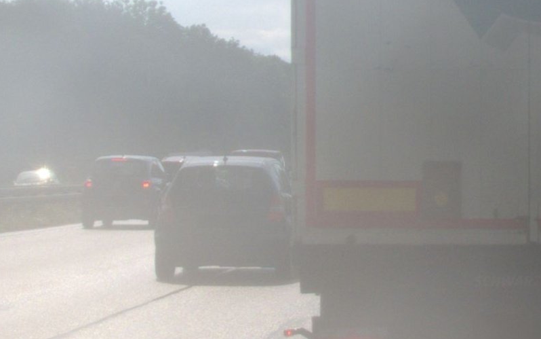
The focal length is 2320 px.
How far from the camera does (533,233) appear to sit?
38.9 feet

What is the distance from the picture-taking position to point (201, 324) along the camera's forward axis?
1186 centimetres

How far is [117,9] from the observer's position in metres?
11.9

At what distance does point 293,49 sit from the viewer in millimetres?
11951

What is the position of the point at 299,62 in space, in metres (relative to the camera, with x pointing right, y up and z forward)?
(0.15, 0.55, 12.00)

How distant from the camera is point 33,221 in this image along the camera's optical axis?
165ft

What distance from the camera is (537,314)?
14.9 metres

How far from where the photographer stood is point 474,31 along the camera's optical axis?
12.0 metres

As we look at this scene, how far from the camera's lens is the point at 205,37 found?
12.0 m

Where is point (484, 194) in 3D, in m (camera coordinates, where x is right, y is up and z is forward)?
(1.12, -0.13, 12.17)

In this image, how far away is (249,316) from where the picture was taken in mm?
11870
